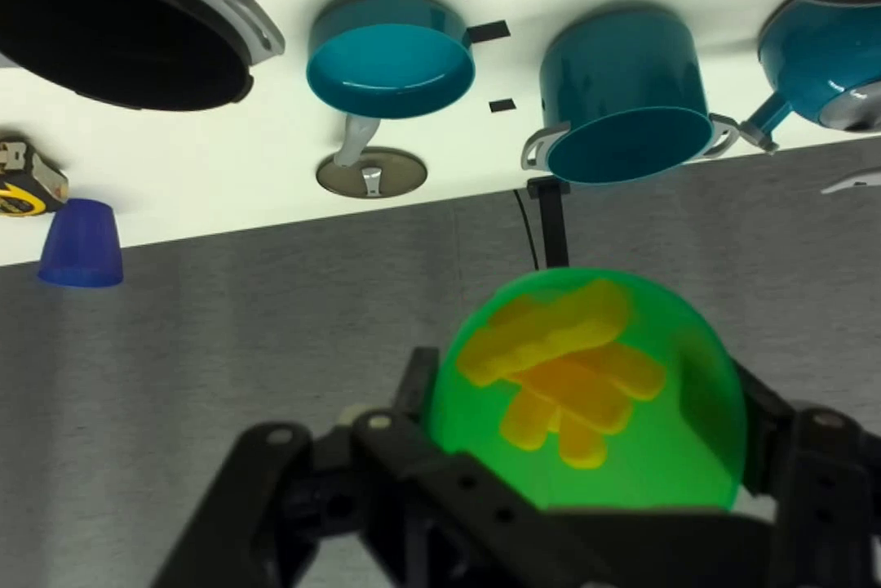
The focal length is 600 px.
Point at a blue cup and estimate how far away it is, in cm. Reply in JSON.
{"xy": [84, 246], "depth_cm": 58.7}
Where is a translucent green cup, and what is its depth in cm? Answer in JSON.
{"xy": [639, 465], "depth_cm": 15.0}
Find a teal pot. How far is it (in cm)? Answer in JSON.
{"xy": [619, 73], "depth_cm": 37.4}
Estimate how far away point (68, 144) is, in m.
0.502
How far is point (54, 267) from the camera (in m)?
0.579
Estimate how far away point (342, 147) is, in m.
0.508
